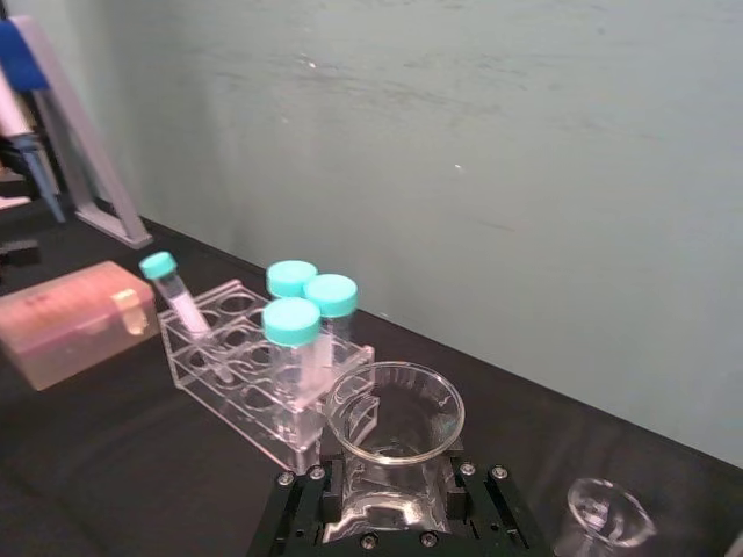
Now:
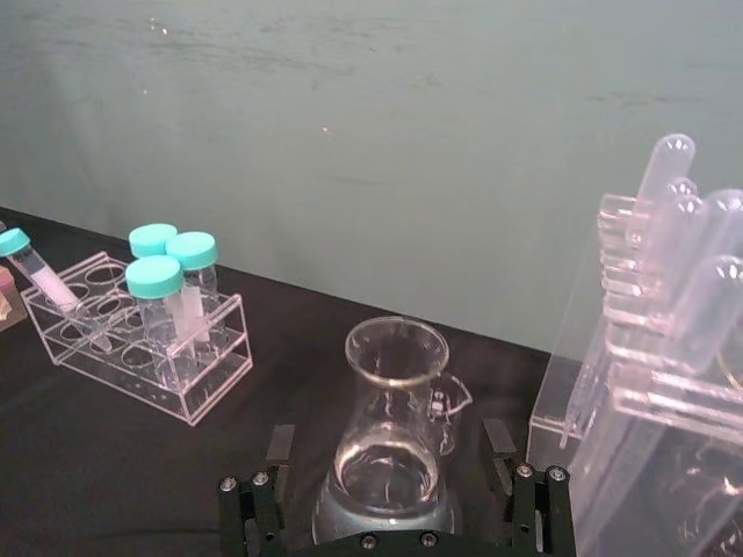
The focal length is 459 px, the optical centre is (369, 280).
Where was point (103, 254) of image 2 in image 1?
[237, 282]
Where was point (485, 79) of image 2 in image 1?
[655, 123]
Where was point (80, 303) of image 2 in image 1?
[211, 333]
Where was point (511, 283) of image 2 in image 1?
[656, 356]
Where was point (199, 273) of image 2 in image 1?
[335, 320]
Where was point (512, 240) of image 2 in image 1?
[664, 307]
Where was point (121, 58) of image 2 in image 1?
[269, 89]
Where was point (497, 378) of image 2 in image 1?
[670, 494]
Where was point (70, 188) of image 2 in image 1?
[206, 205]
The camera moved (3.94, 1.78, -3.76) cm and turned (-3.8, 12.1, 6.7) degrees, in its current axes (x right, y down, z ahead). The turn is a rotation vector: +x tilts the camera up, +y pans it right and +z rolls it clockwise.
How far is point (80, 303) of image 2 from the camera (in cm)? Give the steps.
Same point in image 1: (211, 333)
Lens distortion: small
Corrected for the turn = (211, 333) rotated by (3.8, -12.1, -6.7) degrees = (101, 332)
Shift in y = 332 - 303 = 29 px
Pixels from centre = 332 - 280 = 52 px
Depth = (focal length * move down - pixels from centre * move ahead) / shift = (459 * 1.78 - 52 * (-3.76)) / 29 = (817.02 - (-195.52)) / 29 = 1012.54 / 29 = 34.9 cm
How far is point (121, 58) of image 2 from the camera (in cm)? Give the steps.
Same point in image 1: (269, 89)
Lens distortion: small
Corrected for the turn = (269, 89) rotated by (3.8, -12.1, -6.7) degrees = (129, 56)
Shift in x = 129 - 121 = 8 px, too small to triangulate
Estimated depth ~ 87.3 cm
